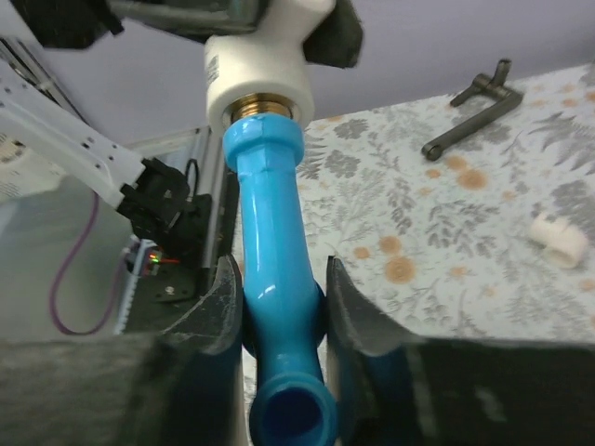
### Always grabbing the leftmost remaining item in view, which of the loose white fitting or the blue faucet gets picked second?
the loose white fitting

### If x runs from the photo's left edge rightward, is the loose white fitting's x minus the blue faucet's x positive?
yes

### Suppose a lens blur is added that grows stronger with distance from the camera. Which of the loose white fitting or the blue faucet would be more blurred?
the loose white fitting

